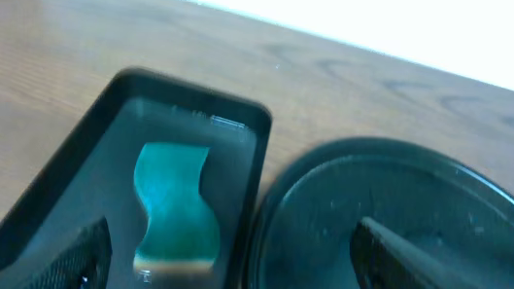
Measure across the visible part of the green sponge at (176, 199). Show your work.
Actual size ≈ 11.8 cm
Endpoints: (176, 272), (177, 144)
Size in pixels = √((177 - 176)² + (272 - 144)²) = 128 px
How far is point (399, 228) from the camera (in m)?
0.337
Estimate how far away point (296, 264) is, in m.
0.293
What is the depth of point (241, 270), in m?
0.272
